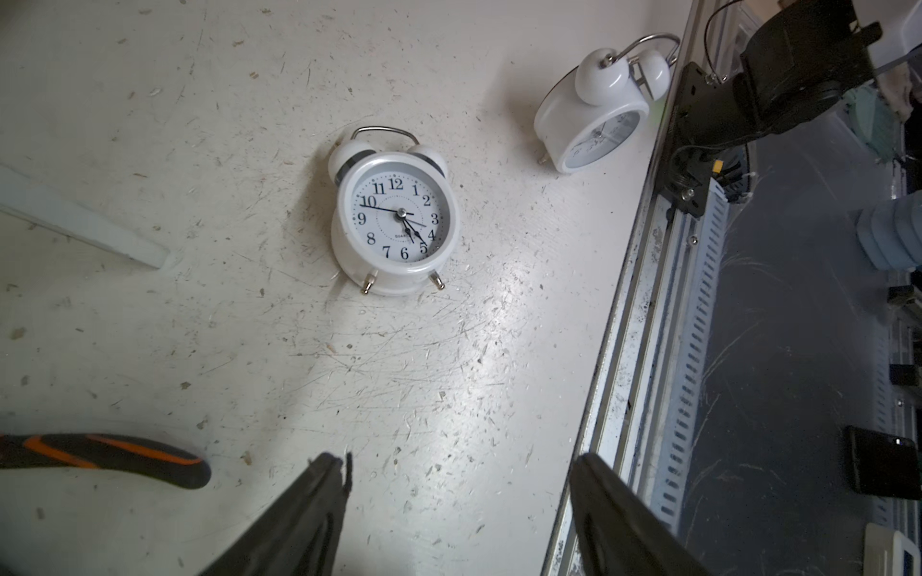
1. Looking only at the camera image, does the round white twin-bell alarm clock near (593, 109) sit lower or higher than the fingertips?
Higher.
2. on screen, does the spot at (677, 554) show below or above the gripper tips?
Below.
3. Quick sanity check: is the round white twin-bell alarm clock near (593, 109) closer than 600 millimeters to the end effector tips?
Yes.
